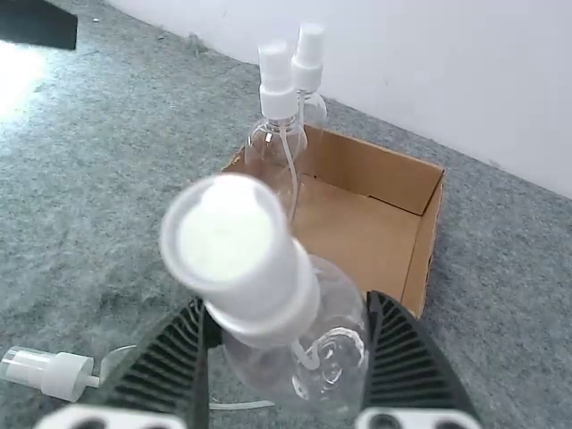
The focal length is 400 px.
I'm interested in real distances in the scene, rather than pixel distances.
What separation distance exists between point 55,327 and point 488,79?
516 mm

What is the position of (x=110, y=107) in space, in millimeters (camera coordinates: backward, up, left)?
(-513, 137, 233)

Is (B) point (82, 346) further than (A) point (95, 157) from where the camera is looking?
No

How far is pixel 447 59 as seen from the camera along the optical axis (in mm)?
496

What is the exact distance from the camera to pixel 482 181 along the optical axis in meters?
0.503

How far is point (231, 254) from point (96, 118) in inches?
19.65

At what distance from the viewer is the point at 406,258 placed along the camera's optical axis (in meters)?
0.397

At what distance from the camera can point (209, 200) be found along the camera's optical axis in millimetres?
75

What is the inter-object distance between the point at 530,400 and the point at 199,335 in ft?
1.051

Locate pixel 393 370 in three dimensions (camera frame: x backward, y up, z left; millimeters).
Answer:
(-92, -35, -23)

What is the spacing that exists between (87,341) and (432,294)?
0.958 feet

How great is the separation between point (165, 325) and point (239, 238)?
0.049 m

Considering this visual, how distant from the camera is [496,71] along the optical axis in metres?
0.477

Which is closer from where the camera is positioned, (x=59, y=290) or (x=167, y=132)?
(x=59, y=290)

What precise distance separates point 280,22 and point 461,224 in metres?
0.370

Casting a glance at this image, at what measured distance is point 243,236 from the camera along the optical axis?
71 millimetres

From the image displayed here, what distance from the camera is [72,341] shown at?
304 millimetres

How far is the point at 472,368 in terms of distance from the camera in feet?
1.076

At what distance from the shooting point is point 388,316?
110 mm

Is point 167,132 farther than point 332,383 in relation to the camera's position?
Yes

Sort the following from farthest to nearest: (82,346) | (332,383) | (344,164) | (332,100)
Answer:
(332,100) > (344,164) > (82,346) > (332,383)

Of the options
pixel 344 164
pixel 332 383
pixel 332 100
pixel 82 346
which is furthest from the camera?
pixel 332 100

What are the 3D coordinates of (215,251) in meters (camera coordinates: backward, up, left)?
(-0.071, -0.006, 0.014)
